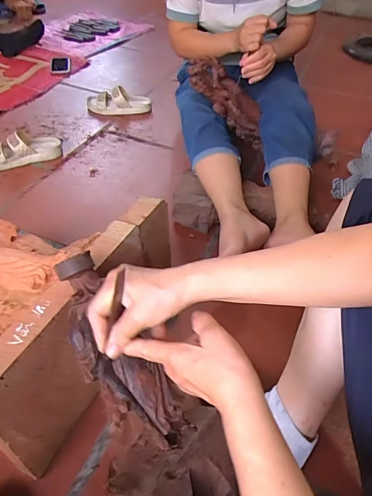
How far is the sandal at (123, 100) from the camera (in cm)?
131.8
